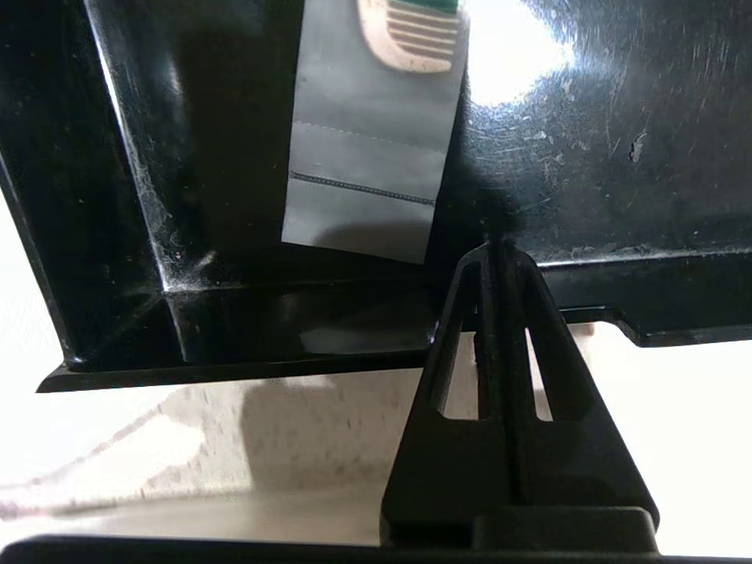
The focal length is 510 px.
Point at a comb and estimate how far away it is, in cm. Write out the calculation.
Location: (413, 35)
Edges: (363, 36), (457, 36)
Size in pixels = 457 - 363 = 94 px
True size: about 2.5 cm
Depth = focal length * true size / size in pixels = 510 * 2.5 / 94 = 13.6 cm
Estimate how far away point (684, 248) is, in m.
0.160
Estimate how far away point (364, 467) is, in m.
0.170
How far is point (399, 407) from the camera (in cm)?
16.4
